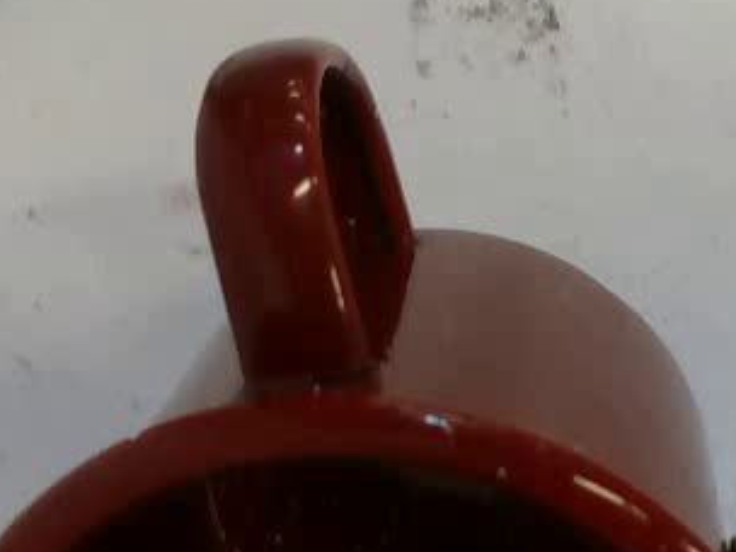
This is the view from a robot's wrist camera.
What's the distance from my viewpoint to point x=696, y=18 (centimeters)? 33 cm
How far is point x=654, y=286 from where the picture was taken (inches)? 12 in
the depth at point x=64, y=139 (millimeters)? 337 mm
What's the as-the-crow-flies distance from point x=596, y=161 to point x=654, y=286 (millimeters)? 33 mm
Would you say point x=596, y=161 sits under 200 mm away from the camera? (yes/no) No
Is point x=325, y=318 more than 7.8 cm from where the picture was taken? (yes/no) Yes
